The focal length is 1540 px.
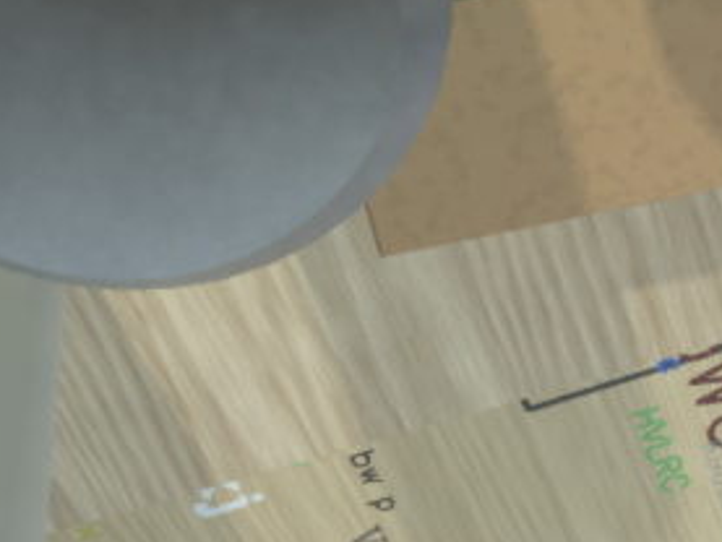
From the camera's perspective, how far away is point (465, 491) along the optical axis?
324mm

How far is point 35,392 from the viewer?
23.8 cm

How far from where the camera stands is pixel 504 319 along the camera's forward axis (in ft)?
0.977

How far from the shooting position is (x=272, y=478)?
322 mm

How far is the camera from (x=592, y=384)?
0.308 m

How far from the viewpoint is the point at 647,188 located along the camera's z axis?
0.249m

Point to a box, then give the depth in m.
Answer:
[692,45], 0.234 m

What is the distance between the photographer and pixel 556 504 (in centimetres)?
32.7

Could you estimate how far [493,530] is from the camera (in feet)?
1.086
